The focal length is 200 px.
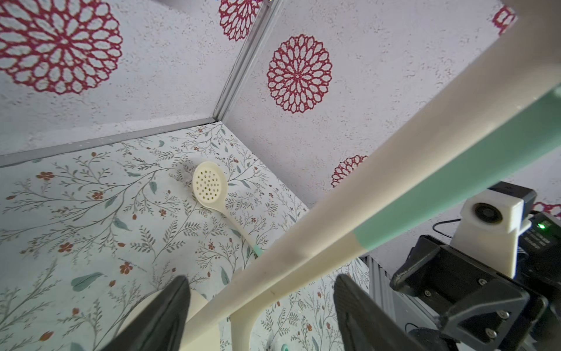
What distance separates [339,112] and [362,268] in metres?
0.47

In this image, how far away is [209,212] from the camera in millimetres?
435

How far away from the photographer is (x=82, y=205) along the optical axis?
31.4 cm

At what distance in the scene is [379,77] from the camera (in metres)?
0.52

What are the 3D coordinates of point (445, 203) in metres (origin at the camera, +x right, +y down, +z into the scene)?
(0.062, 0.010, 0.068)

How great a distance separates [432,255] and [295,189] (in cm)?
53.4

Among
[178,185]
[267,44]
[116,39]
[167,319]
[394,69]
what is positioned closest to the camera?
[167,319]

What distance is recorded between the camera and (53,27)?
26.8 centimetres

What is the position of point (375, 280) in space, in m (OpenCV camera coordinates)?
(0.350, 0.323, 0.630)

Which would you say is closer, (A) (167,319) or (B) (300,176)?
(A) (167,319)

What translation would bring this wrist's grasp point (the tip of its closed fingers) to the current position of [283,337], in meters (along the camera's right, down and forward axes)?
(0.030, 0.225, 0.255)

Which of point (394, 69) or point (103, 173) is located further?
point (394, 69)

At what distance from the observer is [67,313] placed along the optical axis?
23.4 centimetres

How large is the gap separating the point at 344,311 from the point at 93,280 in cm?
33.3

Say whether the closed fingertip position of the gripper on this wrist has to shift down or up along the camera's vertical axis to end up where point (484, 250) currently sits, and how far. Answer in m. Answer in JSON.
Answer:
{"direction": "down", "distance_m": 0.023}

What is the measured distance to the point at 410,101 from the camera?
50.4 centimetres

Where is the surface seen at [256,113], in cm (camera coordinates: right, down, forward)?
(-4.0, -20.9, 71.9)

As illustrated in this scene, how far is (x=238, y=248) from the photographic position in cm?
41.8

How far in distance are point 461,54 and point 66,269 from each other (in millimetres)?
809

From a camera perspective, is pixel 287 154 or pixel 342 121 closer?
pixel 342 121

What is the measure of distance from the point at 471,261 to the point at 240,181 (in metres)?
0.46

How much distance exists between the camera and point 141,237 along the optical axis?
330mm

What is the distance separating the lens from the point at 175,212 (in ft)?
1.28

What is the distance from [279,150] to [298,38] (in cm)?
33.3

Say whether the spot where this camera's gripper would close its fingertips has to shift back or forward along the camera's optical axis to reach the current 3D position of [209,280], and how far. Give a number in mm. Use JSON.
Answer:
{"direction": "forward", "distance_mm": 249}

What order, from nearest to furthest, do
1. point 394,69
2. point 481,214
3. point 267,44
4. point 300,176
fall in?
point 481,214 < point 394,69 < point 267,44 < point 300,176

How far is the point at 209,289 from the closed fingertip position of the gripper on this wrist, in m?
0.29
